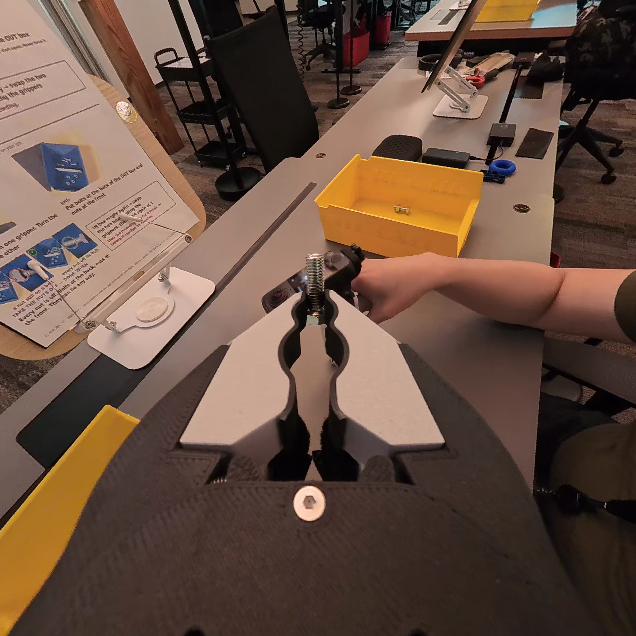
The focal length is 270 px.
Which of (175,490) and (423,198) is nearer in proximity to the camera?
(175,490)

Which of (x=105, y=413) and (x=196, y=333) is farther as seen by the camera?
(x=196, y=333)

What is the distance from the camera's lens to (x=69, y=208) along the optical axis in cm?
34.1

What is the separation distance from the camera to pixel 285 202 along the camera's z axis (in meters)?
0.734

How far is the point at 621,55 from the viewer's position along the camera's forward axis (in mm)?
1336

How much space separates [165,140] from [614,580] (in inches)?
139.37

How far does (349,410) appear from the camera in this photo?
0.236ft

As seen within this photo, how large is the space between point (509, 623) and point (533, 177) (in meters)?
1.004

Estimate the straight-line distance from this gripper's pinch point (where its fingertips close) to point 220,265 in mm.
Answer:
521

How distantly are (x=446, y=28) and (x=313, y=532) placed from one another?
2.148 meters

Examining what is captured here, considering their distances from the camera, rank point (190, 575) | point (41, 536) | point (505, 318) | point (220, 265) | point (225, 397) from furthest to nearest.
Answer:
1. point (220, 265)
2. point (505, 318)
3. point (41, 536)
4. point (225, 397)
5. point (190, 575)

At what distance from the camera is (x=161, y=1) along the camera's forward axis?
3723 millimetres

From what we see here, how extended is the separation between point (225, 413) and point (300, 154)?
128.5cm

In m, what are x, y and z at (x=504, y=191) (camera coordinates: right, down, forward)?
(0.469, -0.318, 0.670)

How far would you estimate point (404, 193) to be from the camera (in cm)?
64.5

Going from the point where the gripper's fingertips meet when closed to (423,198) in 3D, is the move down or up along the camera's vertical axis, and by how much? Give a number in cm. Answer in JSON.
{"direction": "up", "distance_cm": 26.9}

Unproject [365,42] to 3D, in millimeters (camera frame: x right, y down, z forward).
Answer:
(652, -3780, 3658)

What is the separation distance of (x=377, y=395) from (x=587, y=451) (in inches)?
20.15

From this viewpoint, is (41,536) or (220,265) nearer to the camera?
(41,536)

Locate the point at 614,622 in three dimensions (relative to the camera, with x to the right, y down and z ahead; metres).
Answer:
(0.321, 0.330, 0.289)

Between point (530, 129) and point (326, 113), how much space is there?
262.8cm

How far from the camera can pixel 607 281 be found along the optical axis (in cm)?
34.8

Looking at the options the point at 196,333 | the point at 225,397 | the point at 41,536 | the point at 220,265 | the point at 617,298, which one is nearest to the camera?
the point at 225,397

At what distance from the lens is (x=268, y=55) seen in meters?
0.942

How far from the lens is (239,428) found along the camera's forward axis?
0.068m

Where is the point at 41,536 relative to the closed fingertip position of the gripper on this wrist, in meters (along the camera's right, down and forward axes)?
(-0.302, 0.253, 0.139)

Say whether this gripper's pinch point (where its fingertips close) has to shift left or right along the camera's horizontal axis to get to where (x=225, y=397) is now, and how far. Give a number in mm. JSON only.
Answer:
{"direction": "left", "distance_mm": 26}
